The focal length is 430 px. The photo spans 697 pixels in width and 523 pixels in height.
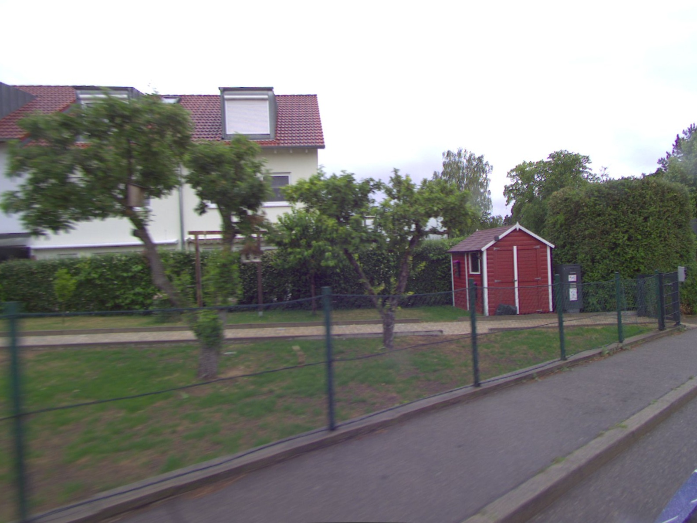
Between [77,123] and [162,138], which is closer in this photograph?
[77,123]

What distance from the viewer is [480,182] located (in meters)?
52.8

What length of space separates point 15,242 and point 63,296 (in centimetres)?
697

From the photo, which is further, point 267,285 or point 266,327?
point 267,285

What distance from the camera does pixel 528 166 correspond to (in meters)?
67.8

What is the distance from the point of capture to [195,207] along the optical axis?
5.95m

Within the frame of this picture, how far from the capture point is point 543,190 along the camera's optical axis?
6297 centimetres

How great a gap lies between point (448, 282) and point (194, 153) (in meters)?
9.96

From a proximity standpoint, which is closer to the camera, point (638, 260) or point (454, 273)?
point (638, 260)

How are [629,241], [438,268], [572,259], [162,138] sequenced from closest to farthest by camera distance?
1. [162,138]
2. [629,241]
3. [572,259]
4. [438,268]

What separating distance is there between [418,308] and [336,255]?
330 cm

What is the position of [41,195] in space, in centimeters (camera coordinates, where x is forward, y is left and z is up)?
(494, 343, 72)

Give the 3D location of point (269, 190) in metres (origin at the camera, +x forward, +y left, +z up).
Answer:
(5.55, 1.00, 0.88)

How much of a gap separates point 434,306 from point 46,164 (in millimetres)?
10392

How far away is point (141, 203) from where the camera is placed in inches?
220

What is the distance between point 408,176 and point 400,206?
1.19 m

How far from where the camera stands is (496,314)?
35.0 ft

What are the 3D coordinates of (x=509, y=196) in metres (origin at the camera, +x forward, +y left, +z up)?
(67.92, -25.71, 9.97)

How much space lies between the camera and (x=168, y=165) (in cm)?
584

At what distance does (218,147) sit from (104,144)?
1.34m

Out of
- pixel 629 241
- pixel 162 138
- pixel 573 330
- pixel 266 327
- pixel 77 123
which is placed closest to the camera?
pixel 77 123

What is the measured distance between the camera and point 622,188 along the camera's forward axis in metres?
10.7

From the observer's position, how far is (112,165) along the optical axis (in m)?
5.76
